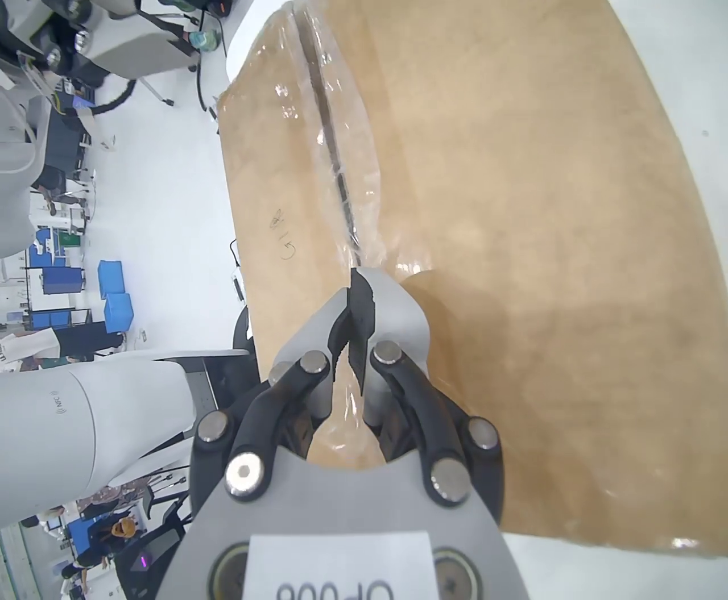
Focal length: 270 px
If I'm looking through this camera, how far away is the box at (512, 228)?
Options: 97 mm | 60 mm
97 mm
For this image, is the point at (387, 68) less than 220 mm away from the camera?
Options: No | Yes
Yes
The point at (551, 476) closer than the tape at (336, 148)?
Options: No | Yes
Yes
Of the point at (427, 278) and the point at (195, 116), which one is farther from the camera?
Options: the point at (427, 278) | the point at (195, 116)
the point at (195, 116)
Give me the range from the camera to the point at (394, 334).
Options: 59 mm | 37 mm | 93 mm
93 mm
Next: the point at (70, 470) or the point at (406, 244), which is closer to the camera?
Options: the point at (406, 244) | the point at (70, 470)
the point at (406, 244)
